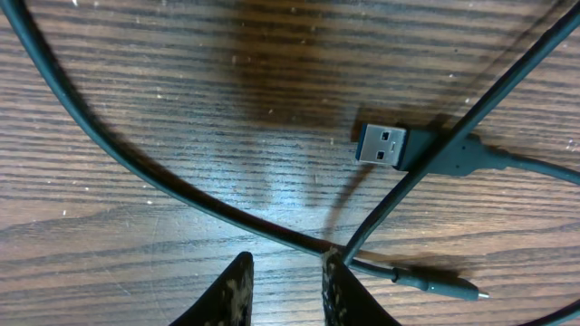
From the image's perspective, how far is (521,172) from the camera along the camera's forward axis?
4.10 inches

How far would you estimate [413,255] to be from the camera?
12.5cm

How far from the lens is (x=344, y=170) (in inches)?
4.03

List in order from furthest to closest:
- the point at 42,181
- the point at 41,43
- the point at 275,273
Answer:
the point at 275,273, the point at 42,181, the point at 41,43

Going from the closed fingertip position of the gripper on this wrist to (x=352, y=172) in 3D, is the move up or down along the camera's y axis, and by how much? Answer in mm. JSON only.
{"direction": "up", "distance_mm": 31}

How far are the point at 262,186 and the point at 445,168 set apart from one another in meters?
0.061

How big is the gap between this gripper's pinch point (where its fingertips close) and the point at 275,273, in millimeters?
37

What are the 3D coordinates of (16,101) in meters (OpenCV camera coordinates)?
(-0.082, -0.019, 0.088)

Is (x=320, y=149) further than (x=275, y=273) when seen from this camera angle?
No

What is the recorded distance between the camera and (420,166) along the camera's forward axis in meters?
0.095

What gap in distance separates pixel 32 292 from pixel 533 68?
211 millimetres

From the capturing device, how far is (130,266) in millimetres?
125

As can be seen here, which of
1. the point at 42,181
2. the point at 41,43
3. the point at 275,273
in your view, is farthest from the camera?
the point at 275,273

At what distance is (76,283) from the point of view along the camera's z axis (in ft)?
0.425

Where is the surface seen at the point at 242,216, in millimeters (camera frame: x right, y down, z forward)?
(-18, 20, 112)

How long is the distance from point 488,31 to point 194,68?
83mm

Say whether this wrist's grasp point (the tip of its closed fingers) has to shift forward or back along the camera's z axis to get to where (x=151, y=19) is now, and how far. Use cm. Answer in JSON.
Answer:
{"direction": "back", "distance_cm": 1.8}

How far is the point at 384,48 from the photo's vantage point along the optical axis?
0.269ft

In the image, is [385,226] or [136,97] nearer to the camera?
[136,97]

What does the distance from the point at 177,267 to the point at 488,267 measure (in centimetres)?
13.6

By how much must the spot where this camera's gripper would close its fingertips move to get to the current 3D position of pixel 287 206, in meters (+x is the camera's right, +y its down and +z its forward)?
(0.000, -0.018, 0.015)

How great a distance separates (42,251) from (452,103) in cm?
16.4

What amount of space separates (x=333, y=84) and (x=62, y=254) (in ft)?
0.416

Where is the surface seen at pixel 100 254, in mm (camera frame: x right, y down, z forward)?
(-79, 37, 120)

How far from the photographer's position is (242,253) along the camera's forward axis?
9.1 cm

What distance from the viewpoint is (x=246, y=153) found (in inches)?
3.87
